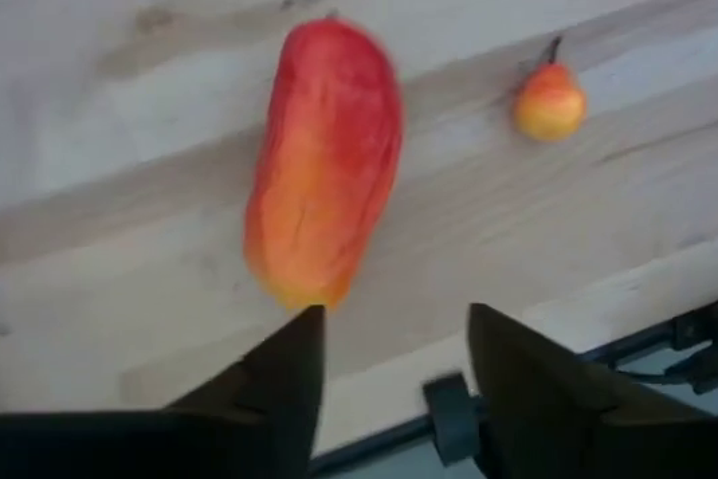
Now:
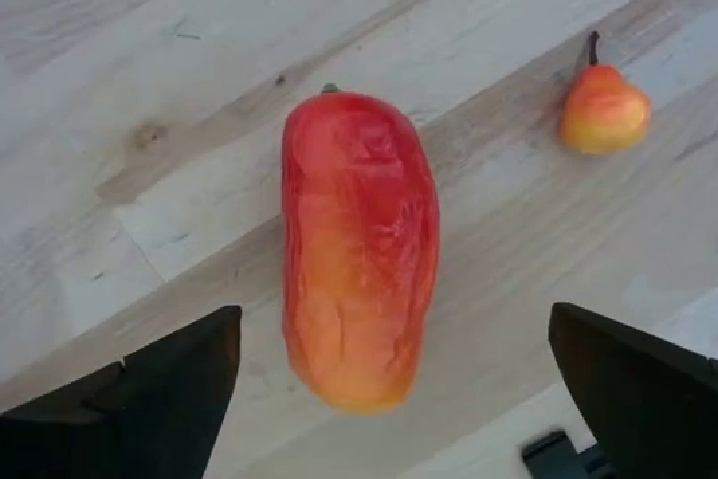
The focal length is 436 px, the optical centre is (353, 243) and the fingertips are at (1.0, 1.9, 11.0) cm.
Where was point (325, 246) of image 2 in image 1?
[301, 146]
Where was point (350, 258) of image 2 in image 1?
[320, 162]
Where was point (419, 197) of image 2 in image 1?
[388, 126]
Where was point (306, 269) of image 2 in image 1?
[281, 161]
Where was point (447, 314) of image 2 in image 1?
[384, 252]
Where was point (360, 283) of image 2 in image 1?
[324, 186]
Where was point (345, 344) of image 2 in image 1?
[300, 238]
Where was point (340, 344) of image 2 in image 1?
[295, 237]
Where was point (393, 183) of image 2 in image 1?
[370, 107]
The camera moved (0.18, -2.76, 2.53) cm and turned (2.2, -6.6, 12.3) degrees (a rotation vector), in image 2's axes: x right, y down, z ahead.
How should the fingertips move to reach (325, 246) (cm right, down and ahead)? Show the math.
In image 1: (301, 146)
Lens distortion: small
Corrected for the turn = (301, 146) rotated by (-2.2, 6.6, -12.3) degrees = (334, 172)
Disparity in y = 172 - 246 = -74 px
Pixels from centre = 172 - 243 = -71 px
Depth = (focal length * move down - pixels from centre * move ahead) / disparity = (436 * (-2.76) - (-71) * 2.53) / (-74) = (-1203.36 - (-179.63)) / (-74) = -1023.73 / (-74) = 13.8 cm
Right of the camera = (x - centre x) * depth / focal length = (325 - 353) * 13.8 / 436 = -0.9 cm
Down from the camera = (y - centre y) * depth / focal length = (246 - 243) * 13.8 / 436 = 0.1 cm
From the fingertips = (right, down, depth) - fingertips = (-0.9, 0.1, 13.8) - (1.0, 1.9, 11.0) = (-1.9, -1.8, 2.8) cm
Would the fingertips close on that exact spot? no
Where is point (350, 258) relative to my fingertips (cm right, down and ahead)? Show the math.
In image 1: (320, 162)
Lens distortion: small
Corrected for the turn = (320, 162) rotated by (-2.2, 6.6, -12.3) degrees = (355, 183)
Disparity in y = 183 - 258 = -75 px
Pixels from centre = 183 - 243 = -60 px
Depth = (focal length * move down - pixels from centre * move ahead) / disparity = (436 * (-2.76) - (-60) * 2.53) / (-75) = (-1203.36 - (-151.8)) / (-75) = -1051.56 / (-75) = 14.0 cm
Right of the camera = (x - centre x) * depth / focal length = (350 - 353) * 14.0 / 436 = -0.1 cm
Down from the camera = (y - centre y) * depth / focal length = (258 - 243) * 14.0 / 436 = 0.5 cm
From the fingertips = (right, down, depth) - fingertips = (-0.1, 0.5, 14.0) - (1.0, 1.9, 11.0) = (-1.1, -1.4, 3.0) cm
Would the fingertips close on that exact spot? no
